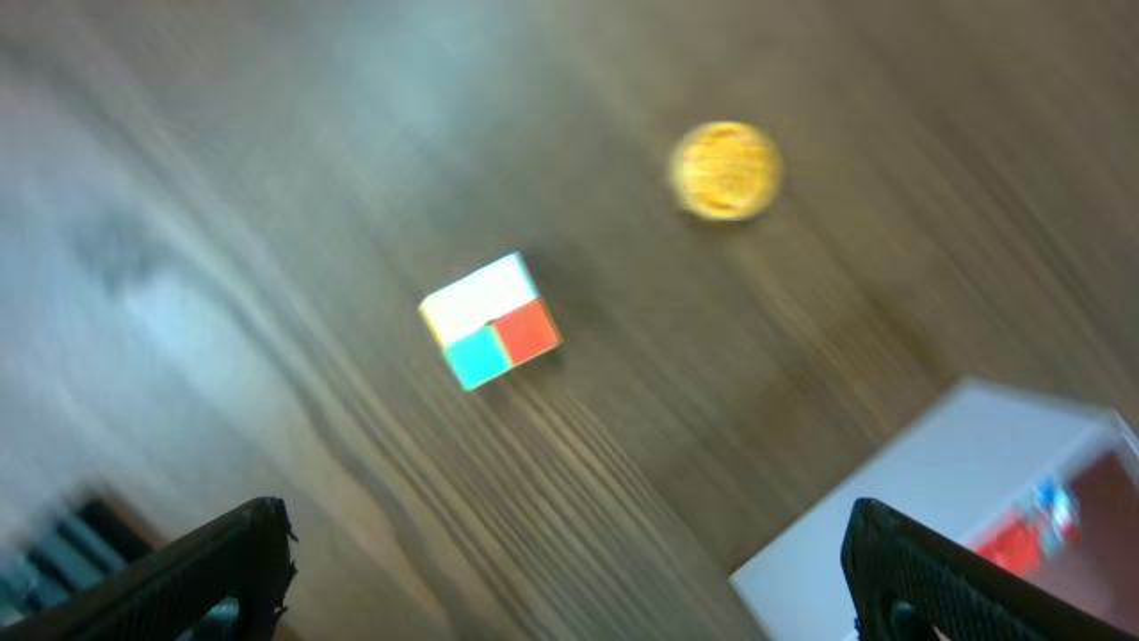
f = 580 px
(1) The colour cube: how wide?
a. 16 mm
b. 29 mm
c. 52 mm
Solution: c. 52 mm
(2) What's the camera depth reading for the colour cube?
a. 482 mm
b. 158 mm
c. 842 mm
d. 276 mm
Solution: d. 276 mm
